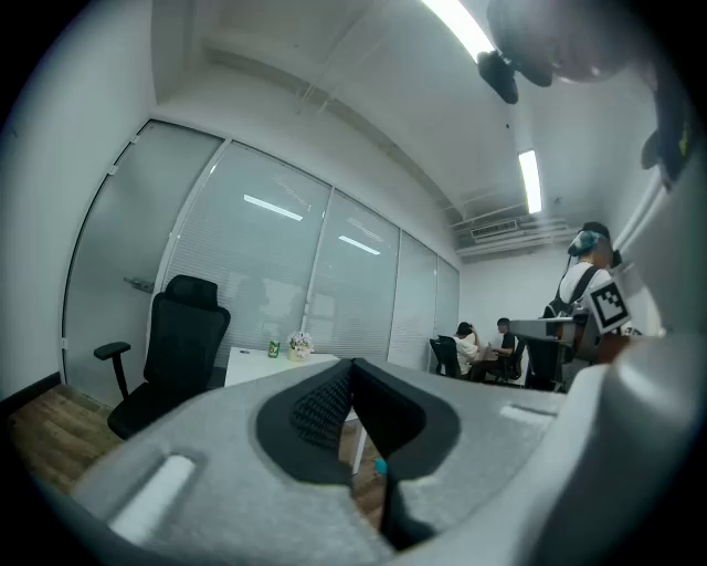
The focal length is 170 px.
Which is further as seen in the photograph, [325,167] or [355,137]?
[355,137]

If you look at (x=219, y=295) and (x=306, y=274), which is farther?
(x=306, y=274)

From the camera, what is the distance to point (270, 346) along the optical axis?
0.976m

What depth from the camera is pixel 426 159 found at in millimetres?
2084

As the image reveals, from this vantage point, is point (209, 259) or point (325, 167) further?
point (325, 167)

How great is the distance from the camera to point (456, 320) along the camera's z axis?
3235 mm

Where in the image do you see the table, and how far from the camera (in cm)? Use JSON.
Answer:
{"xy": [281, 363], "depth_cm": 89.1}

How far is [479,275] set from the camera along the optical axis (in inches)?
129.17

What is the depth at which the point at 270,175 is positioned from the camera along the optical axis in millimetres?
1219

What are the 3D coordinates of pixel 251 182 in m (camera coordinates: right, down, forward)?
(-0.846, -0.802, 1.124)

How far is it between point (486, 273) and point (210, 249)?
14.999ft

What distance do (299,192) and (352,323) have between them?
133.9cm

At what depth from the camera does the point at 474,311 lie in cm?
314.5

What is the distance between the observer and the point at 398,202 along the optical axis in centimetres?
227.3

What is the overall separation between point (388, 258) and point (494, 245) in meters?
2.570

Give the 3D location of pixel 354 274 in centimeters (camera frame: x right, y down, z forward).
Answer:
(-0.6, -6.0, 167.6)

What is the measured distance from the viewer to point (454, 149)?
1.844m

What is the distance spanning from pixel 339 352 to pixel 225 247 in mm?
1296
